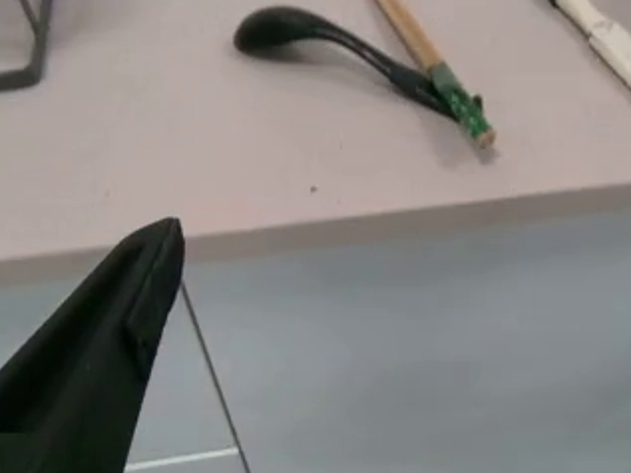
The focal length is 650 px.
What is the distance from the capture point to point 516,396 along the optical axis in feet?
1.519

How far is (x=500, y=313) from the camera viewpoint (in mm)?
380

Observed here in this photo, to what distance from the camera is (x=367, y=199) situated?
0.305 m

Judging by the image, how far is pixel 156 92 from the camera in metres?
0.386

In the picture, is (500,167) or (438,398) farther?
(438,398)

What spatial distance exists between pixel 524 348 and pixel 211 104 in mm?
248

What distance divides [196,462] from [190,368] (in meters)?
0.124

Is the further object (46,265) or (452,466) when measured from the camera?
(452,466)

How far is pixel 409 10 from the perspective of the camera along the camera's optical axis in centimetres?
41.9

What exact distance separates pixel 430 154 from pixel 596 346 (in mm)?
205

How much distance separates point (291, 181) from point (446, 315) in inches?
5.01

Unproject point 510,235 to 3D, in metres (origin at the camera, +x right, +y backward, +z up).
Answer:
(0.101, -0.328, 0.000)

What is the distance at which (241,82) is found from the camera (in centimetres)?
38.7

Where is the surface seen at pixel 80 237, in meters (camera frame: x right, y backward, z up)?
(-0.103, -0.301, -0.001)

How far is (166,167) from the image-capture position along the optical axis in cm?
33.3

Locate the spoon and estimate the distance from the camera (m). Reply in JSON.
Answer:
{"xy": [281, 28], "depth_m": 0.390}

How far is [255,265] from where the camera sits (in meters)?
0.322
